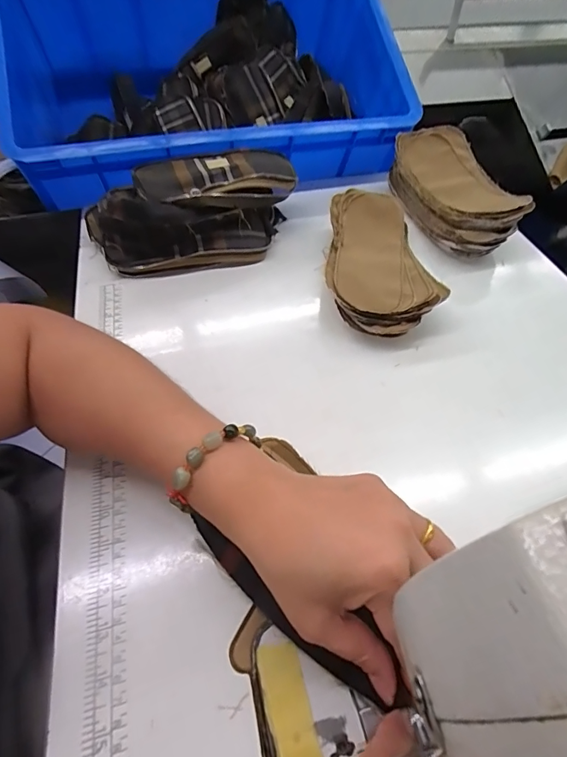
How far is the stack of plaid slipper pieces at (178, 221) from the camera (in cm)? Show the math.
Edge pixels: (84, 215), (294, 188)
Physical size ≈ 24.2 cm
Apparent size = √((294 - 84)² + (215 - 188)²) = 212 px
Focal length ≈ 410 px
Distance = focal length · physical size / apparent size = 410 · 24.2 / 212 = 46.8 cm
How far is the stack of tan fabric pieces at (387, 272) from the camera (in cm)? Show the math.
Edge pixels: (334, 195), (412, 328)
Physical size ≈ 16.7 cm
Apparent size = √((412 - 334)² + (328 - 195)²) = 154 px
Distance = focal length · physical size / apparent size = 410 · 16.7 / 154 = 44.5 cm
